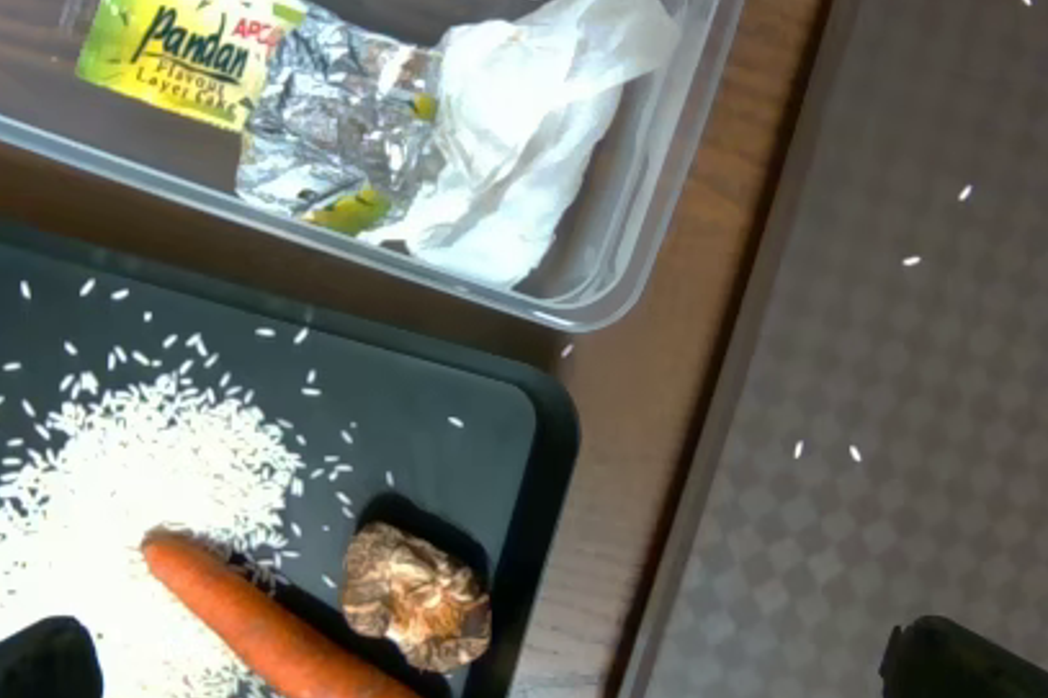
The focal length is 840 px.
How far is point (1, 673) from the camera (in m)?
0.08
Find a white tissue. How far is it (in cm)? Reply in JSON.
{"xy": [534, 70], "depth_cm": 28.3}
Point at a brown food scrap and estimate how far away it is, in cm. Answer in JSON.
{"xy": [415, 596], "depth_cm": 30.4}
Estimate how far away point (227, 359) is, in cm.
31.6
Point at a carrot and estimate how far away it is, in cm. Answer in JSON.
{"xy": [346, 696], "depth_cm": 30.1}
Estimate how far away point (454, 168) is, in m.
0.29
